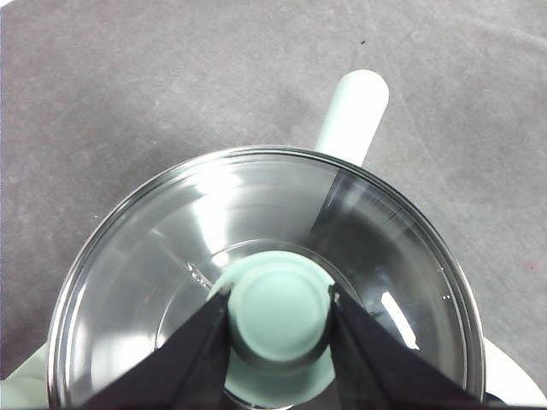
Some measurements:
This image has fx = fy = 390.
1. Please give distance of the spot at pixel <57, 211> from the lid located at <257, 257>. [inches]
10.5in
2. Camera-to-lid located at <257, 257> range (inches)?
4.2in
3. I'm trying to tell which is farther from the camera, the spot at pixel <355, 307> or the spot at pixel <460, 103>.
the spot at pixel <460, 103>
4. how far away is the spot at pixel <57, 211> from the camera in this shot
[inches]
12.2in
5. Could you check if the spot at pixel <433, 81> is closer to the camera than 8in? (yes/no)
no
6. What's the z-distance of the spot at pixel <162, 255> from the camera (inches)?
6.1in
